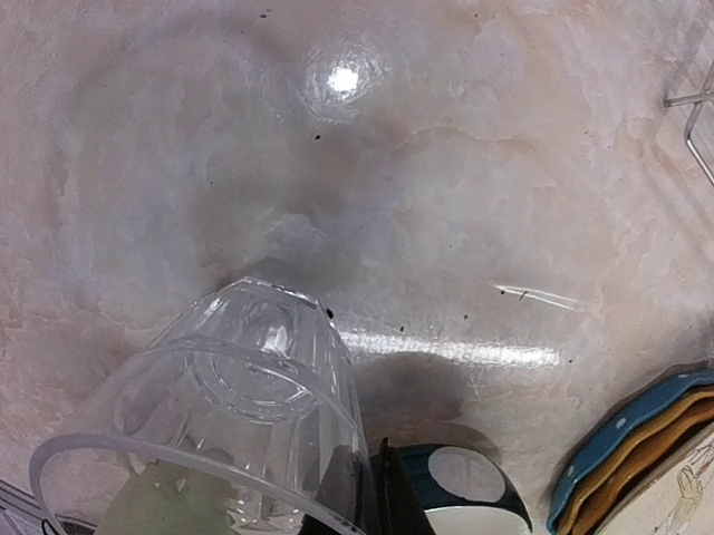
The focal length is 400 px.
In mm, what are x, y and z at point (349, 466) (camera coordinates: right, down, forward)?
(-2, 47, 86)

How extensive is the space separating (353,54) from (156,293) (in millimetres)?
141

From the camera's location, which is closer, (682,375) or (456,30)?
(456,30)

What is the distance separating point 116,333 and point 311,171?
13.7cm

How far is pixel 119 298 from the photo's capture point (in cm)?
17.6

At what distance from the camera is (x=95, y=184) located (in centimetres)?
15.6

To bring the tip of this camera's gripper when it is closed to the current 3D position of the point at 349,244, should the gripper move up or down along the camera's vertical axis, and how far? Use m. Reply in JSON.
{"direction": "up", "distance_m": 0.061}

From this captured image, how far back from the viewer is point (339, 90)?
14.6 cm

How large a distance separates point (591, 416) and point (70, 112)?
34.1cm

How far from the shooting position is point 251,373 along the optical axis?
0.168 meters

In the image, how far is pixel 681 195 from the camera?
161 mm

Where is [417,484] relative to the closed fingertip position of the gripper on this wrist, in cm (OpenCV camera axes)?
(2.5, 4.6, 6.3)

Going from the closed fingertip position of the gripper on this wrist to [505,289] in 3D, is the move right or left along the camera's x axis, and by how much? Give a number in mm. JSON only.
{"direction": "right", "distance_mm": 68}

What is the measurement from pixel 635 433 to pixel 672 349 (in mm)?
61

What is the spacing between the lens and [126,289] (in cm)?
17.5

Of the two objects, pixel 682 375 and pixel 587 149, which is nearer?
pixel 587 149

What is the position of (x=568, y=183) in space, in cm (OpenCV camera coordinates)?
(9.6, -3.9, 16.0)

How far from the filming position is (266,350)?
0.172 metres

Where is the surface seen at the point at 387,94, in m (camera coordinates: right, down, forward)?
(0.012, -0.069, 0.147)

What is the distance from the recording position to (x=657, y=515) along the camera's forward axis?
182mm

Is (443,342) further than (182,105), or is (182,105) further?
(443,342)

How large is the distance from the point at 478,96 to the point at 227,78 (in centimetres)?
10.3

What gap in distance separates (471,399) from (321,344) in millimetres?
89

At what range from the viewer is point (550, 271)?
175 mm

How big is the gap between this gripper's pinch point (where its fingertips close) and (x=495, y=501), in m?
0.098
